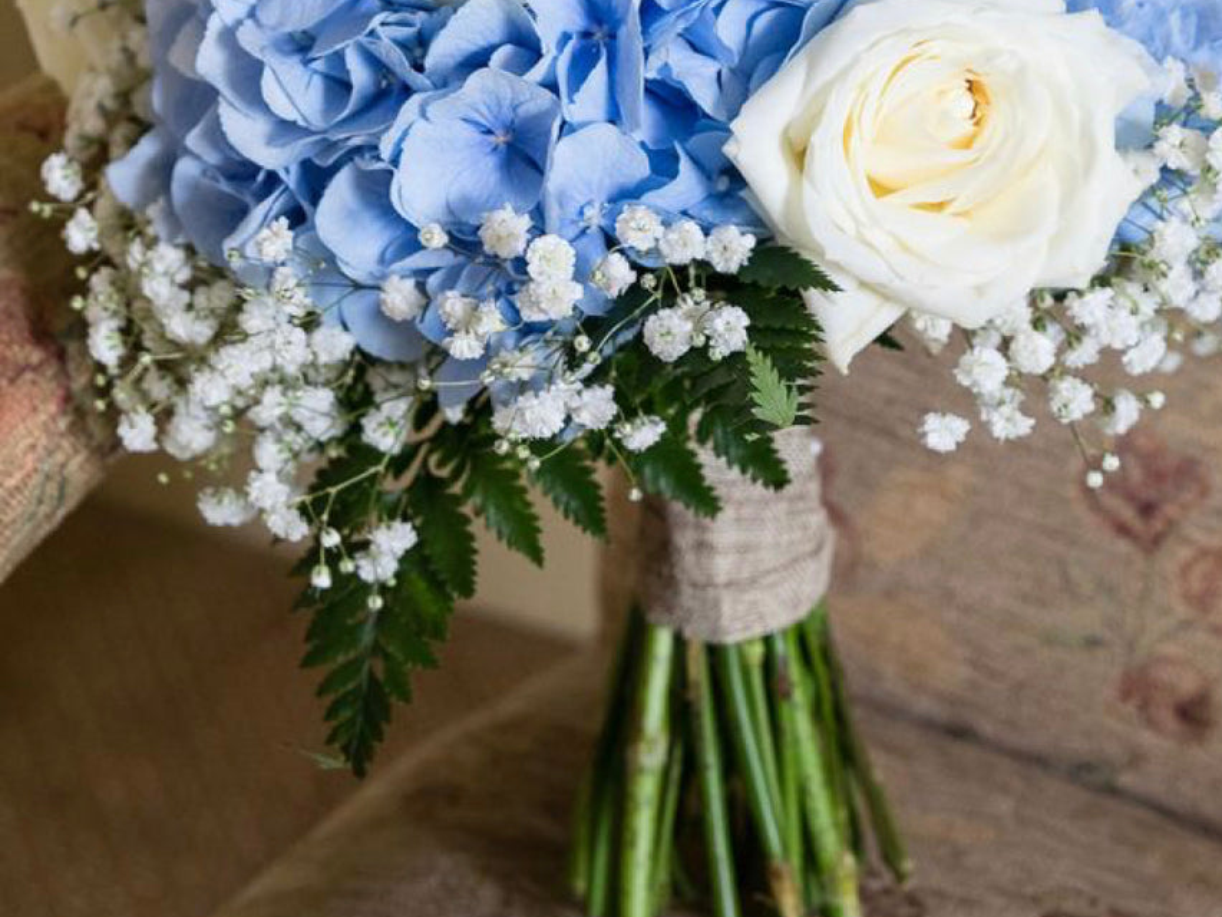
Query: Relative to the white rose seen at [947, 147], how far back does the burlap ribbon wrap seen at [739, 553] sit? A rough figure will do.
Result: 115 millimetres more distance.
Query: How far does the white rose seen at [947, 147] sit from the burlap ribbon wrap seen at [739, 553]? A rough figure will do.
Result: ~147 millimetres
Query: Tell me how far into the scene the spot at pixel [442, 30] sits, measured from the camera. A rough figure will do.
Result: Depth: 518 millimetres.
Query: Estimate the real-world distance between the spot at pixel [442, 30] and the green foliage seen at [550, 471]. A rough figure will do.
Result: Approximately 85 millimetres.
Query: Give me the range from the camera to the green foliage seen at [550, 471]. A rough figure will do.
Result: The camera is 544 millimetres from the green foliage seen at [550, 471].
